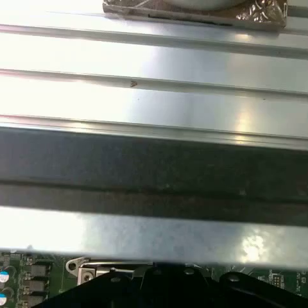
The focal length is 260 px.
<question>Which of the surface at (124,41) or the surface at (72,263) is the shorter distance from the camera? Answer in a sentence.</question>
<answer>The closer one is the surface at (72,263).</answer>
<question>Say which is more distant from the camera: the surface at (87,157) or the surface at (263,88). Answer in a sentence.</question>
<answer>I'd go with the surface at (263,88).</answer>
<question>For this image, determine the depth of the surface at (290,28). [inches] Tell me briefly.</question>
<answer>Roughly 9.1 inches from the viewpoint.</answer>
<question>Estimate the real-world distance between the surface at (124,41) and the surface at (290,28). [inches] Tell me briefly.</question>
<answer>Around 5.9 inches, point to point.</answer>
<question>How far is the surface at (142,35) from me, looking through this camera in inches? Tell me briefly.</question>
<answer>About 8.8 inches from the camera.</answer>
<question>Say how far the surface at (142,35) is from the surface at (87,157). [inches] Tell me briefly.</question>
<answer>Just about 8.4 inches.</answer>
